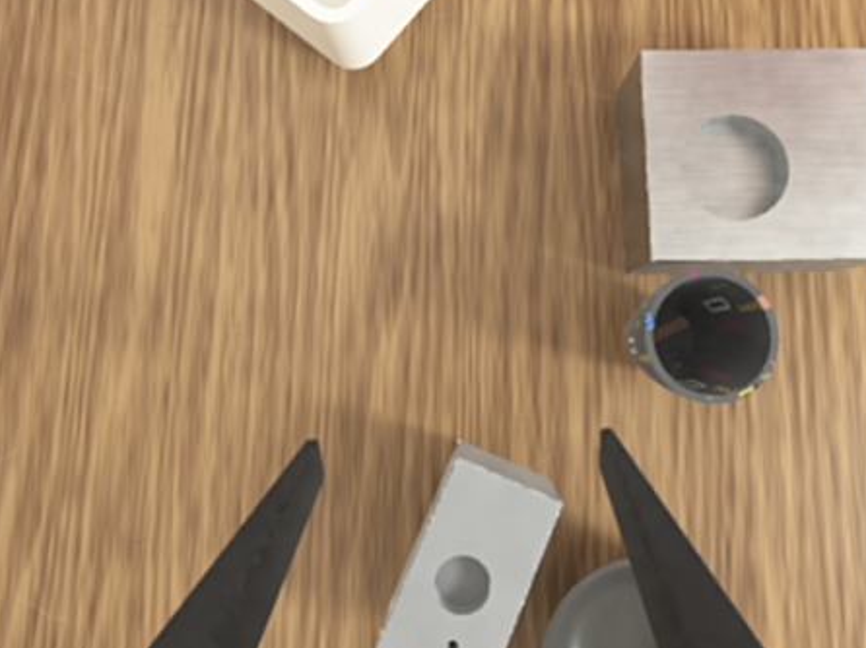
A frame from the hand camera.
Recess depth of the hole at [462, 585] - 0.7 centimetres
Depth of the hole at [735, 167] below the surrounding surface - 1.0 centimetres
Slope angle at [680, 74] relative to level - 0 deg
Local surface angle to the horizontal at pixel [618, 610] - 0 deg
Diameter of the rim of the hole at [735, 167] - 4.7 centimetres
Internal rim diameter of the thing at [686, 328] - 4.6 centimetres
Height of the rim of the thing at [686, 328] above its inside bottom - 5.7 centimetres
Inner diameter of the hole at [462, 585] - 2.3 centimetres
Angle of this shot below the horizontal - 85 deg
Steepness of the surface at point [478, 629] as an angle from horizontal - 0 deg
